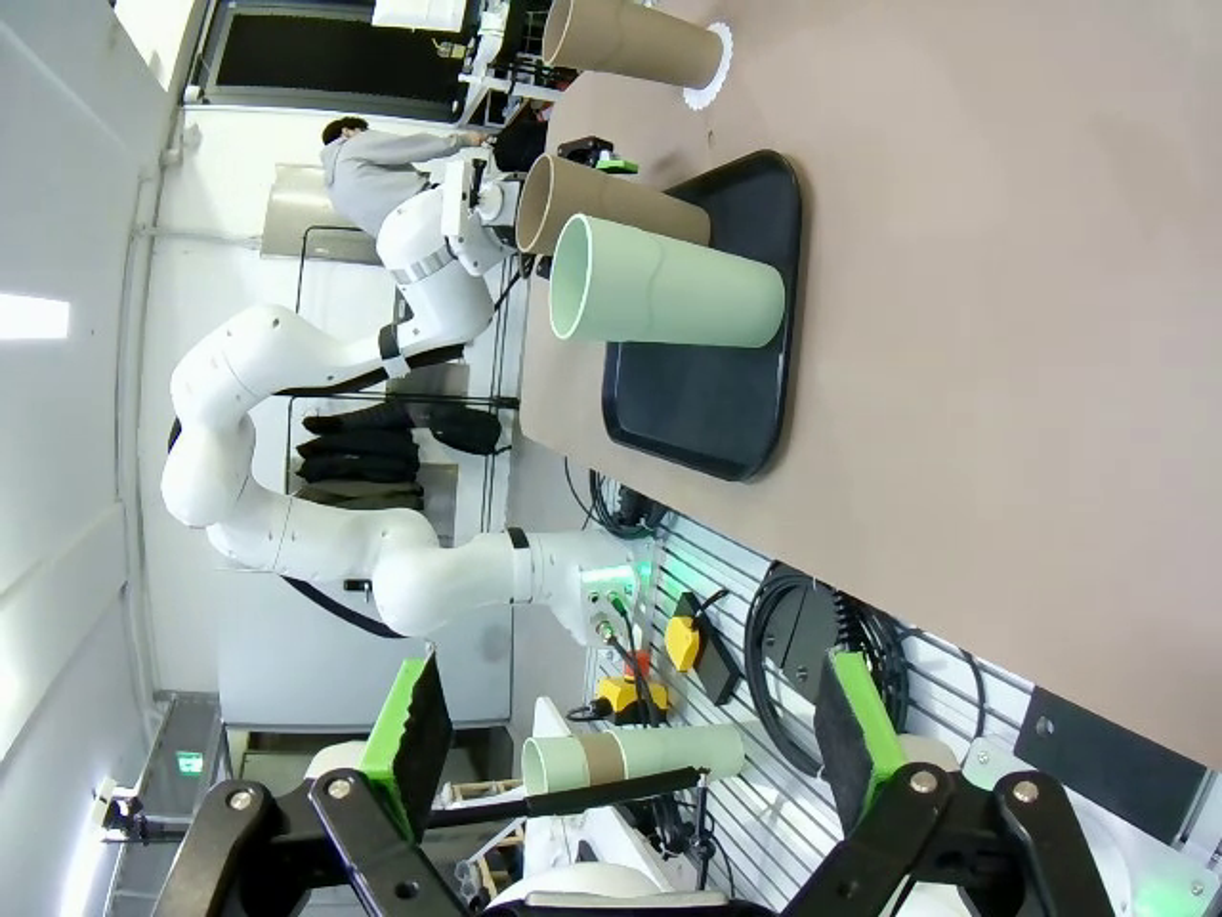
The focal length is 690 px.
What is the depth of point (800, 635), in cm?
67.6
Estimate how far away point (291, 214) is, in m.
3.788
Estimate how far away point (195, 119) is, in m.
3.465
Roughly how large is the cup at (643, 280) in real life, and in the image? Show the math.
Physical span ~ 17.2 cm
Edges: (553, 276), (783, 287)
Span in pixels = sqrt((783 - 553)**2 + (287 - 276)**2) = 230 px
